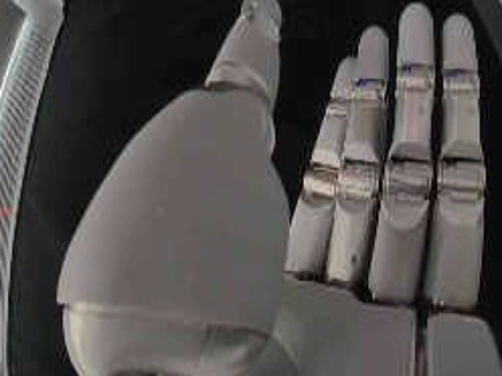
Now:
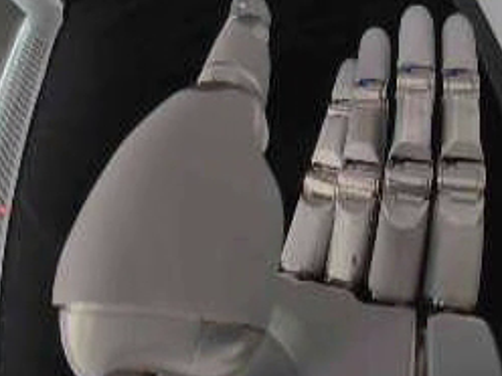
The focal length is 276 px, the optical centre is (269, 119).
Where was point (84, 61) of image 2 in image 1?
[85, 58]
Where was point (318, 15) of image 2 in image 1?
[321, 0]
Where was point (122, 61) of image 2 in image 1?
[123, 56]
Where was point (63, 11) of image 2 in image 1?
[64, 8]
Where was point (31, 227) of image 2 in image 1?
[37, 226]
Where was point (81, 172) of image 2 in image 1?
[86, 169]
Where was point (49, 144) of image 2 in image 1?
[53, 143]
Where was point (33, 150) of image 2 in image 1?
[37, 150]
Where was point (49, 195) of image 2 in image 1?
[54, 193]
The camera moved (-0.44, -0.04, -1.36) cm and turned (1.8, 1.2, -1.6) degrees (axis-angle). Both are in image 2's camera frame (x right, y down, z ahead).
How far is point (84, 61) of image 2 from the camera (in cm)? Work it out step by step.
In image 1: (85, 58)
Lens distortion: too large to triangulate
Depth by eye ≈ 107.1 cm
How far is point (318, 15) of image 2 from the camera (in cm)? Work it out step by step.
In image 1: (321, 0)
Lens distortion: too large to triangulate
Depth by eye ≈ 74.7 cm
